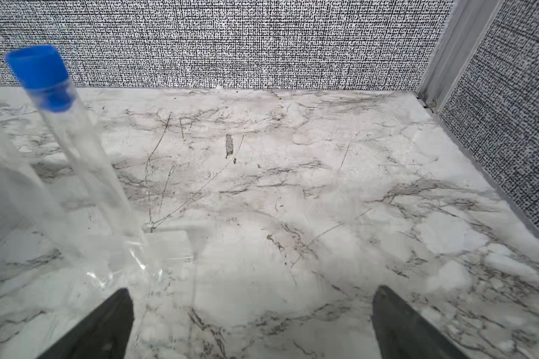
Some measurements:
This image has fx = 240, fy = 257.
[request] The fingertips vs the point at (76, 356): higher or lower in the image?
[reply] higher
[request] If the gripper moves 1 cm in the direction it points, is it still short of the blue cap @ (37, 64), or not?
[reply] yep
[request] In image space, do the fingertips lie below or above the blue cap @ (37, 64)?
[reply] below
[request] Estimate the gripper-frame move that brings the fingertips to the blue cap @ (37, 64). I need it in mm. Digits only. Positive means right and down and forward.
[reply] -71, -80, 26
